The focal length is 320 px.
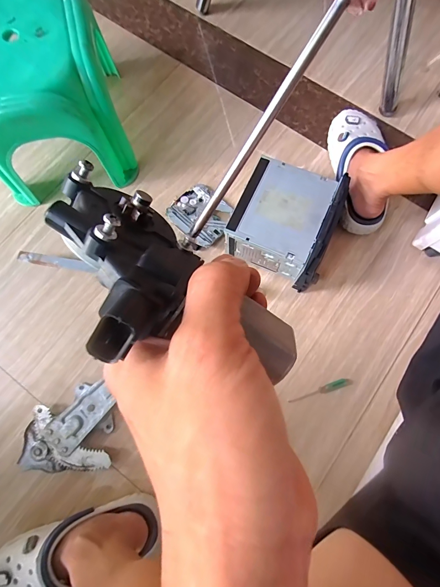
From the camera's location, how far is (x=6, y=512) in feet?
1.774

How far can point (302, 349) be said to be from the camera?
2.015 ft

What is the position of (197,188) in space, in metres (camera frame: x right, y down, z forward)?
(-0.048, -0.225, 0.675)

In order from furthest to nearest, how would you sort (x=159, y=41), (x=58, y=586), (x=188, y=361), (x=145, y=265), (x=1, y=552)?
(x=159, y=41) > (x=1, y=552) > (x=58, y=586) > (x=145, y=265) > (x=188, y=361)

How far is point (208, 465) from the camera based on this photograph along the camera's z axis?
0.311ft

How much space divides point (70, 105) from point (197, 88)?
1.130 ft

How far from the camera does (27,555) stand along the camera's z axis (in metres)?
0.481

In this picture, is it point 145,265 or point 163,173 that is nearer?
point 145,265

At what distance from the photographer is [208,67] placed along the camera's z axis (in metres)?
0.750

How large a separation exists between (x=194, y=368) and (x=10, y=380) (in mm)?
648

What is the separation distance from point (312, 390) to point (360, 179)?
0.404m

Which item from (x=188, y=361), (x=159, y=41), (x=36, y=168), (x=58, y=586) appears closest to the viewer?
(x=188, y=361)

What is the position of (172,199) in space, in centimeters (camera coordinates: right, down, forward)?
(-10.2, -20.3, 68.0)

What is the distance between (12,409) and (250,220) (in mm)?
563

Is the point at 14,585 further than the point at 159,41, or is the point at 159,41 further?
the point at 159,41

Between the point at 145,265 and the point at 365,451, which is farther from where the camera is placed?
the point at 365,451

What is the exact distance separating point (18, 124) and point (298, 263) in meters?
0.517

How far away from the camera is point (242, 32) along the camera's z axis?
76.2 cm

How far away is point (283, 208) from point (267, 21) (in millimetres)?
596

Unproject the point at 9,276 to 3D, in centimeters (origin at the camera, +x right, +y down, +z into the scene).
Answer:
(-44.3, -3.7, 66.4)

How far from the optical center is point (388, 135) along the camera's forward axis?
733 mm

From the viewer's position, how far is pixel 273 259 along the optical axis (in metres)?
0.584

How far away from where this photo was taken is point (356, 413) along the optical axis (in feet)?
1.924
